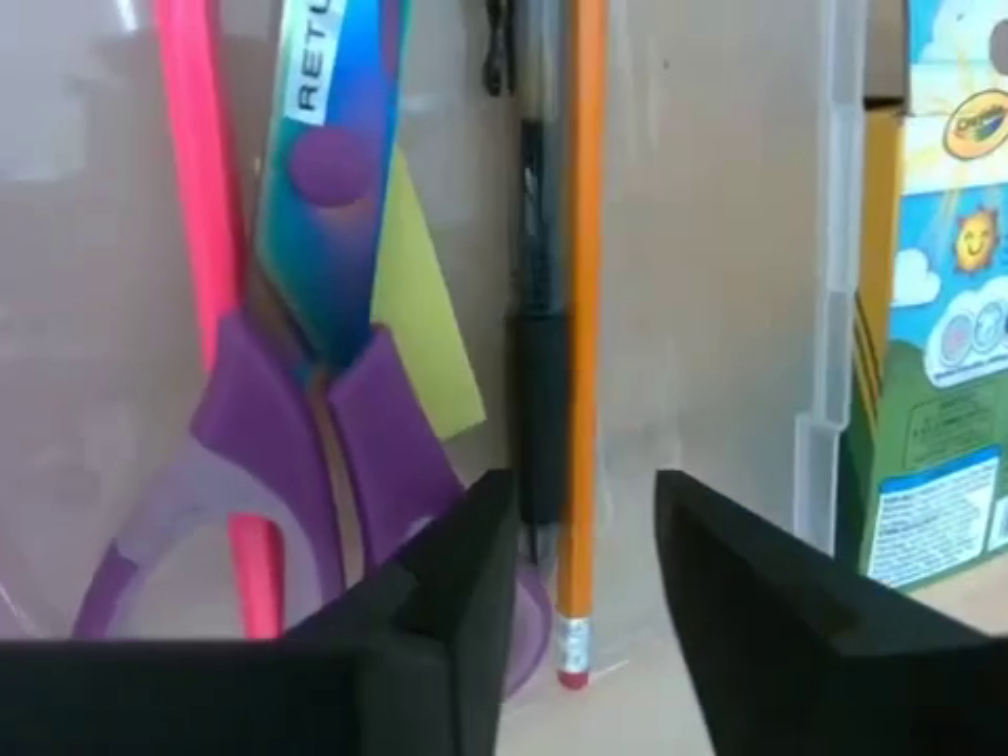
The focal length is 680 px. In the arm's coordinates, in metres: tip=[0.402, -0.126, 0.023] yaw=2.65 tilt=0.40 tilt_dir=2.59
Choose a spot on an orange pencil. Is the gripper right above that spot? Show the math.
Orange pencil: at (584, 255)
Going straight down, the gripper lands at: (549, 462)
Gap right in the image ~ 0.007 m
Gap up in the image ~ 0.036 m
Image right, in the arm's axes = (cos(yaw), sin(yaw)) = (cos(2.65), sin(2.65)) = (-0.882, 0.472)
Image up, in the arm's axes = (-sin(yaw), cos(yaw)) = (-0.472, -0.882)
Move = gap right * image right + gap up * image up = 0.007 * (-0.882, 0.472) + 0.036 * (-0.472, -0.882) = (-0.023, -0.028) m
Goal = tip + move = (0.402, -0.126) + (-0.023, -0.028) = (0.379, -0.154) m
Length of the move = sqrt((-0.023)**2 + (-0.028)**2) = 0.036 m
Lined up (within 0.02 m)? 0.036 >= 0.02, so no
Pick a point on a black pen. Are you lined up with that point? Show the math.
Black pen: at (523, 61)
Going straight down, the gripper lands at: (549, 462)
Gap right in the image ~ -0.003 m
Gap up in the image ~ 0.065 m
Image right, in the arm's axes = (cos(yaw), sin(yaw)) = (cos(2.65), sin(2.65)) = (-0.882, 0.472)
Image up, in the arm's axes = (-sin(yaw), cos(yaw)) = (-0.472, -0.882)
Move = gap right * image right + gap up * image up = -0.003 * (-0.882, 0.472) + 0.065 * (-0.472, -0.882) = (-0.028, -0.059) m
Goal = tip + move = (0.402, -0.126) + (-0.028, -0.059) = (0.374, -0.185) m
Length of the move = sqrt((-0.028)**2 + (-0.059)**2) = 0.065 m
Lined up (within 0.02 m)? 0.065 >= 0.02, so no
